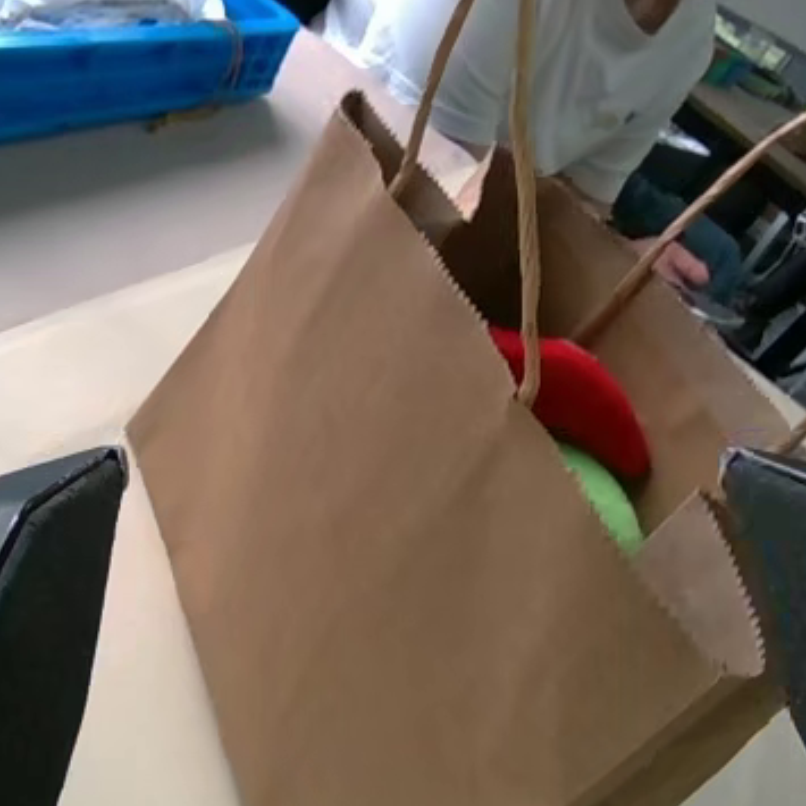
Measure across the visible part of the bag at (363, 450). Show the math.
Physical size ≈ 18.8 cm
Endpoints: (154, 511), (721, 346)
Apparent size = √((721 - 154)² + (511 - 346)²) = 591 px
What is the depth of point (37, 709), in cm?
7.5
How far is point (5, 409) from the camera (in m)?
0.317
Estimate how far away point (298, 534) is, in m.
0.237
